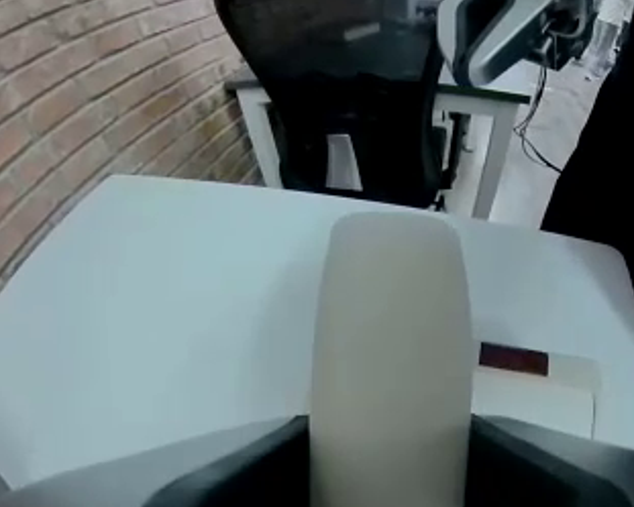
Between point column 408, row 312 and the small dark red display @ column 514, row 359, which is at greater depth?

Of the two, point column 408, row 312 and the small dark red display @ column 514, row 359, the farther is the small dark red display @ column 514, row 359.

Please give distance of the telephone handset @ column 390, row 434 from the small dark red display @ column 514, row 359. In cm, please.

The distance of the telephone handset @ column 390, row 434 from the small dark red display @ column 514, row 359 is about 10.5 cm.

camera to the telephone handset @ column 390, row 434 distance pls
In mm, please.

Along the camera's viewing axis, the telephone handset @ column 390, row 434 is 75 mm out.

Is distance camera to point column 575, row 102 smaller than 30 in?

no

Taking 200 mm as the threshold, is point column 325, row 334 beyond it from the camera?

no

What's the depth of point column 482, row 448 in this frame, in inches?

Seen from the camera, point column 482, row 448 lies at a depth of 2.7 in.

